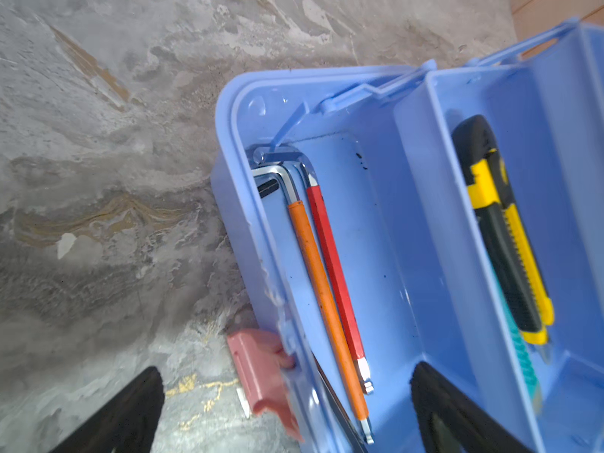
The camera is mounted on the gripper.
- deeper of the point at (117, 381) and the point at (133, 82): point at (133, 82)
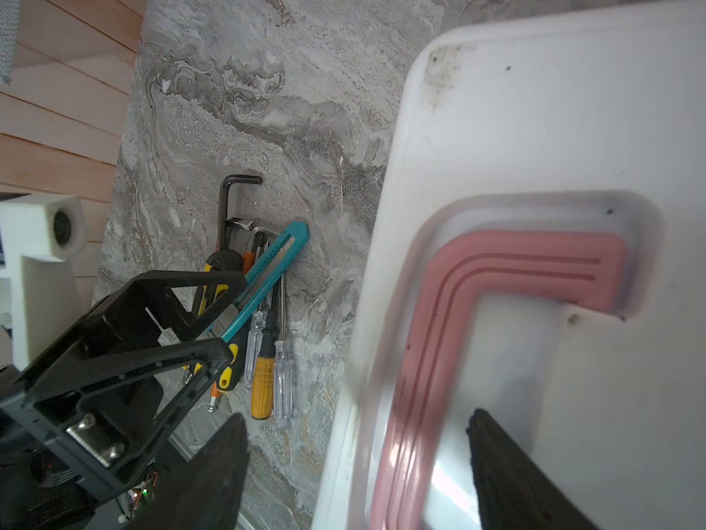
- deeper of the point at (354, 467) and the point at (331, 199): point at (331, 199)
